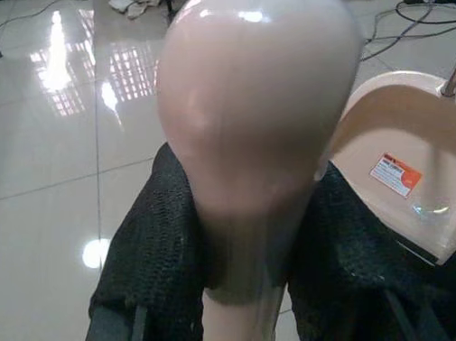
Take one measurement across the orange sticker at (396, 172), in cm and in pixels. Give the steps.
Actual span ≈ 4.1 cm
Edges: (387, 187), (403, 163)
Span in pixels = √((403 - 387)² + (187 - 163)²) = 29 px
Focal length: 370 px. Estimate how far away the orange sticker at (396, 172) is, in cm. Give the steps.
Distance from the camera = focal length × actual span / span in pixels = 370 × 4.1 / 29 = 52.3 cm
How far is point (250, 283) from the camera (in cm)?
7.3
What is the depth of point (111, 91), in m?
1.297
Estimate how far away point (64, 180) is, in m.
1.015
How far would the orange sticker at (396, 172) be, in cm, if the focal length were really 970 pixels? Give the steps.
Distance from the camera = focal length × actual span / span in pixels = 970 × 4.1 / 29 = 137.1 cm
